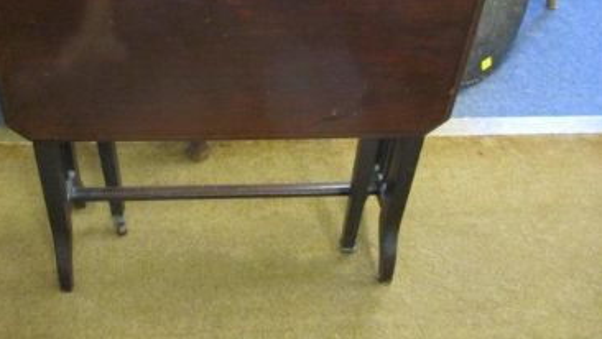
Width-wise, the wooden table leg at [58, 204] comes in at 4 cm.
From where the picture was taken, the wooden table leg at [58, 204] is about 134 cm away.
